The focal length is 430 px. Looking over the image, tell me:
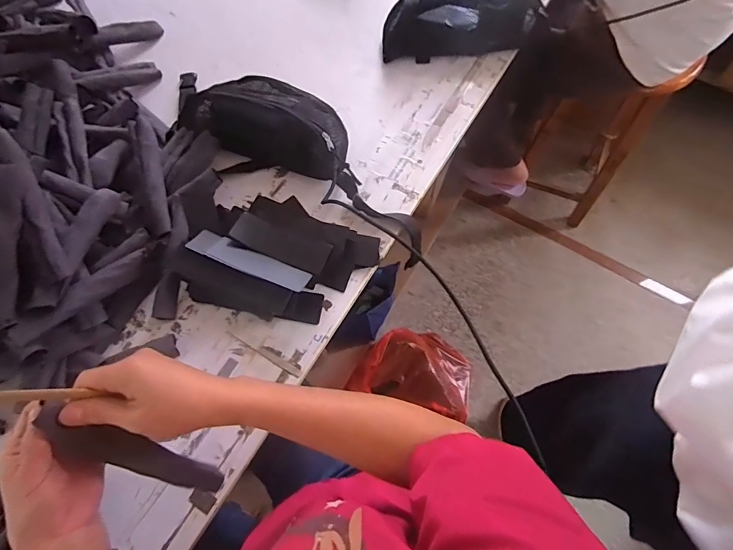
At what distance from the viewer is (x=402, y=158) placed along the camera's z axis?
69.8 centimetres

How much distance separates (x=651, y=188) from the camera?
1333 mm

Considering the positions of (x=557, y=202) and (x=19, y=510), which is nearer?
(x=19, y=510)

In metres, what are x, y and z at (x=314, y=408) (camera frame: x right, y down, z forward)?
(-0.049, 0.123, 0.394)

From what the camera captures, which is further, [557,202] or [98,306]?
[557,202]

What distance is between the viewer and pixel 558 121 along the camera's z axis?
119.0 cm

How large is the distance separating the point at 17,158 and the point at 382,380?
36.23 inches

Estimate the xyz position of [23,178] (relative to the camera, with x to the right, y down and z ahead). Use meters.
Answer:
(-0.407, -0.114, 0.505)

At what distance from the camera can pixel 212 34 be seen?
0.81m

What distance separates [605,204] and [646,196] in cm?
11.9

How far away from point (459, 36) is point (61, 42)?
2.089 feet

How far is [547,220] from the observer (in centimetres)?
151.8

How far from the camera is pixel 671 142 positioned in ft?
4.19

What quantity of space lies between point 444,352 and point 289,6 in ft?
3.22

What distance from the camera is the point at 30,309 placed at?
1.731 feet

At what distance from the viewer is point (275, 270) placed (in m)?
0.59

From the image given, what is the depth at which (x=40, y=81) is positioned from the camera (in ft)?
2.13

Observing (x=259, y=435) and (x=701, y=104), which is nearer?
(x=259, y=435)

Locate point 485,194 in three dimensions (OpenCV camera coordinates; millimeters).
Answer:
(416, -280, 1483)

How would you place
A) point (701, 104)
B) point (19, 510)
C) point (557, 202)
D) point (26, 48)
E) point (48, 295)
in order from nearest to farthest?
point (19, 510) → point (48, 295) → point (26, 48) → point (701, 104) → point (557, 202)

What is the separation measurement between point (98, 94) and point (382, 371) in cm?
87.6

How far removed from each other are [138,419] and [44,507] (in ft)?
0.35

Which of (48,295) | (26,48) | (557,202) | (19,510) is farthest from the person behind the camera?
(557,202)
